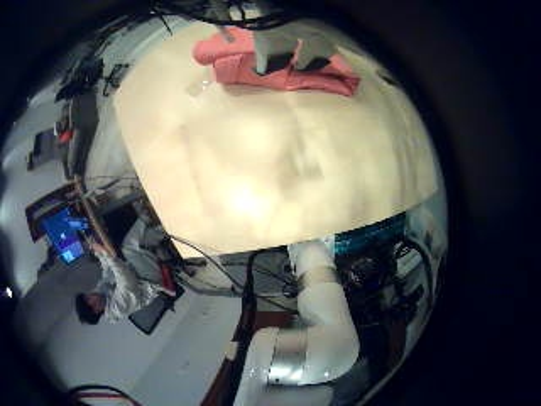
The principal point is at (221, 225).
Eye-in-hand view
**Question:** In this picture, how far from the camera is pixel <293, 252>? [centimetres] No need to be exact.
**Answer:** around 33cm

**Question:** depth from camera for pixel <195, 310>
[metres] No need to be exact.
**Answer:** around 1.63m

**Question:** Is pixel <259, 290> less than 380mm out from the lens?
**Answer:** no

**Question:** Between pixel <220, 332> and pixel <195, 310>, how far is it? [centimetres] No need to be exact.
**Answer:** around 58cm

